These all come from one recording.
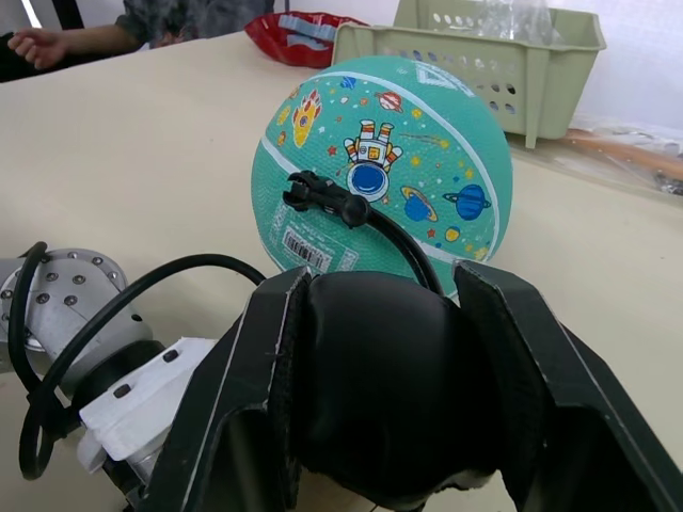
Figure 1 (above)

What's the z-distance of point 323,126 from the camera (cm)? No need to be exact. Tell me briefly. Maybe 23 centimeters.
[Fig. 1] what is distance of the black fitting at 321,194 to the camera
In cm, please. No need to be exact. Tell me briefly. It's about 20 centimeters away.
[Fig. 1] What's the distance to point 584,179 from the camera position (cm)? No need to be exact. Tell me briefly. 45 centimeters or so.
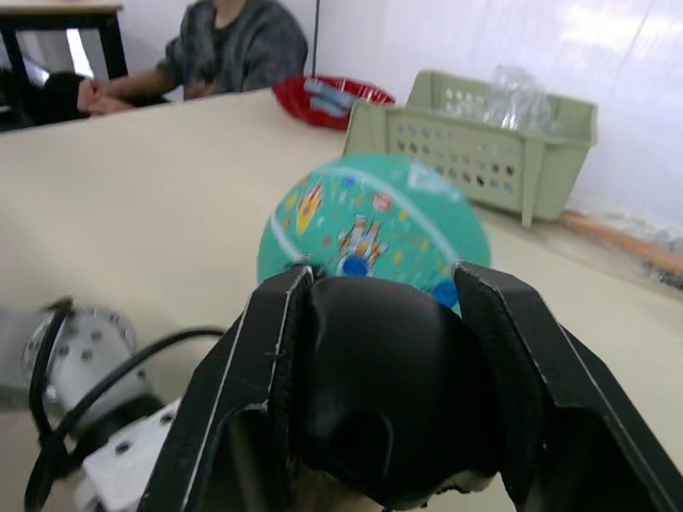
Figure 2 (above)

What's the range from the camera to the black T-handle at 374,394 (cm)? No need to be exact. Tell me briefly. 6 centimeters or so.
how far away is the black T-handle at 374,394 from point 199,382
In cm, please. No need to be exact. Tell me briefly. That's roughly 3 centimeters.
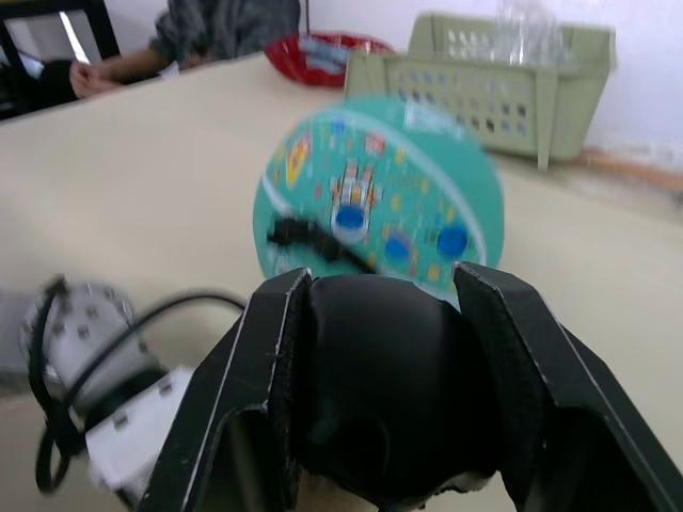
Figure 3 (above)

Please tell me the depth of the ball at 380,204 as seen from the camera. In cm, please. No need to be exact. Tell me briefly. Approximately 23 centimeters.
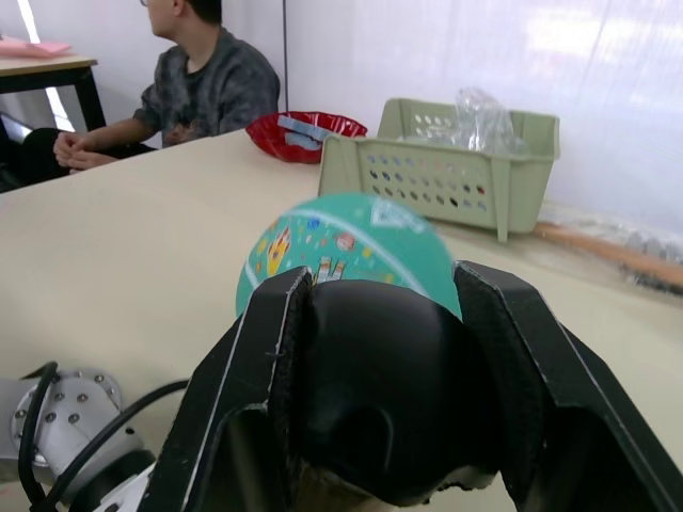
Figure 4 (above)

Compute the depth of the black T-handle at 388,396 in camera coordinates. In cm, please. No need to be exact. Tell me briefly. I'd estimate 6 centimeters.
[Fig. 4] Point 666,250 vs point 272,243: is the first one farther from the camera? yes
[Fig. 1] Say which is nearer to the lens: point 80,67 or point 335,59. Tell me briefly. Point 335,59 is closer.
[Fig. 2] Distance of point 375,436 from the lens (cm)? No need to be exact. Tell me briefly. Depth: 6 centimeters.
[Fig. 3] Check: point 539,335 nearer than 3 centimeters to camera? no
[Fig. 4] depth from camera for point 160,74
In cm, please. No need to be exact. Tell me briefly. It's 126 centimeters away.
